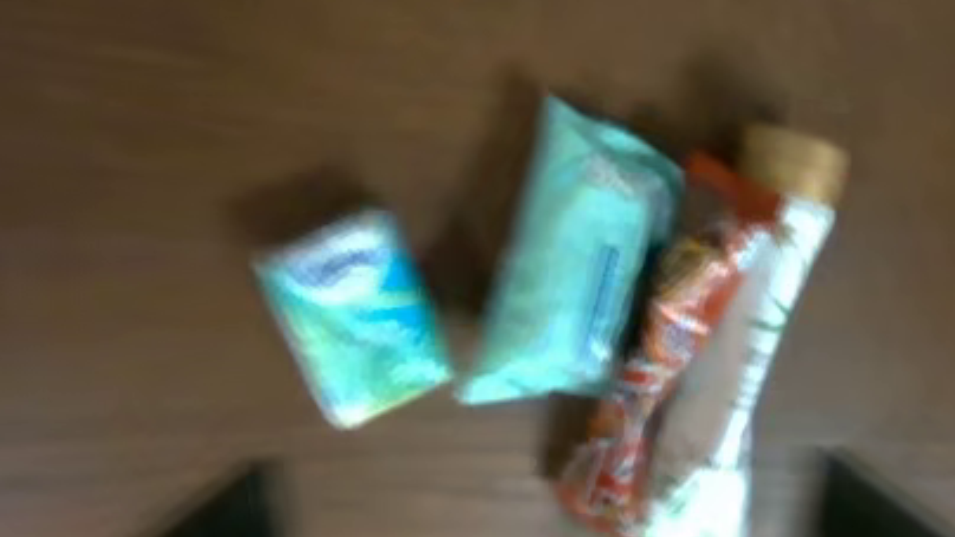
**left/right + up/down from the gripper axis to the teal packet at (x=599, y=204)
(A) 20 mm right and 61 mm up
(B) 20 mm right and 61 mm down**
(B) 20 mm right and 61 mm down

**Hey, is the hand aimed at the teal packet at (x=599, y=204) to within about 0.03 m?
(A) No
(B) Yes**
(A) No

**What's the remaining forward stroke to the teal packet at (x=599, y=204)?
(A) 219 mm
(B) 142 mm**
(A) 219 mm

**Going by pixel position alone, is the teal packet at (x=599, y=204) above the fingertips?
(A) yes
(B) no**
(A) yes

